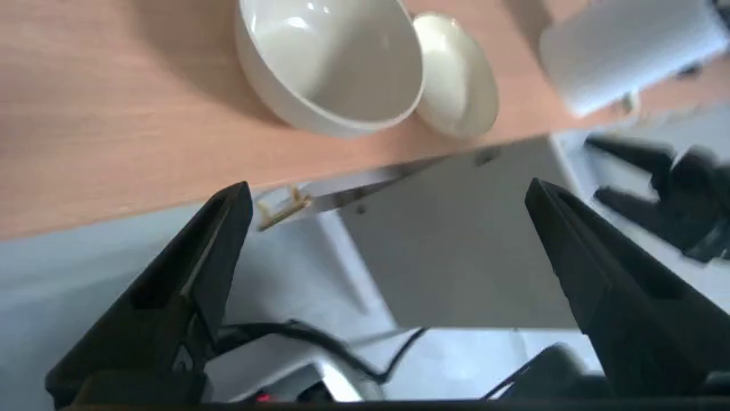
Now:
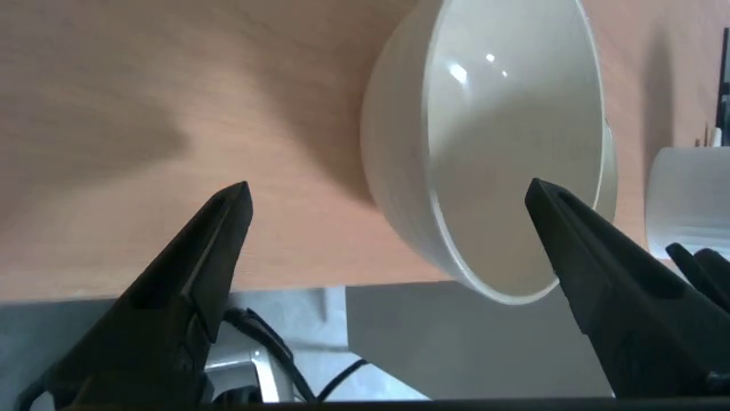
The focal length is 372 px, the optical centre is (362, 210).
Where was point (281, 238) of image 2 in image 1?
[228, 155]
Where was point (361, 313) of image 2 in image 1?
[390, 290]
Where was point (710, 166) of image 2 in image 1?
[580, 25]
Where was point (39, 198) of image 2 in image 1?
[88, 158]
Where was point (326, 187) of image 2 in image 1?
[247, 122]
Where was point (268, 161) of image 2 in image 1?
[203, 115]
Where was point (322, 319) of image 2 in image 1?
[363, 313]
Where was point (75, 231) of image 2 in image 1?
[112, 170]
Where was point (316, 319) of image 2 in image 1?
[358, 315]
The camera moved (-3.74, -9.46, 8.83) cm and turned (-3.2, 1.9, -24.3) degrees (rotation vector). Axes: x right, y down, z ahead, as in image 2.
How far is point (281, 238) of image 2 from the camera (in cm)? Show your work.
In image 1: (228, 155)
Lens distortion: small
Without the rotation = (228, 155) rotated by (3.2, -1.9, 24.3) degrees = (252, 79)
Parallax in y = 79 - 238 = -159 px
Pixels from centre = 79 - 210 = -131 px
Depth = (focal length · move down - pixels from centre · move ahead) / parallax = (372 · (-9.46) - (-131) · 8.83) / (-159) = (-3519.12 - (-1156.73)) / (-159) = -2362.39 / (-159) = 14.9 cm
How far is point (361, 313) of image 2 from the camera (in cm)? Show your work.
In image 1: (390, 290)
Lens distortion: small
Without the rotation = (390, 290) rotated by (3.2, -1.9, 24.3) degrees = (347, 271)
Parallax in y = 271 - 313 = -42 px
Pixels from centre = 271 - 210 = 61 px
Depth = (focal length · move down - pixels from centre · move ahead) / parallax = (372 · (-9.46) - 61 · 8.83) / (-42) = (-3519.12 - 538.63) / (-42) = -4057.75 / (-42) = 96.6 cm
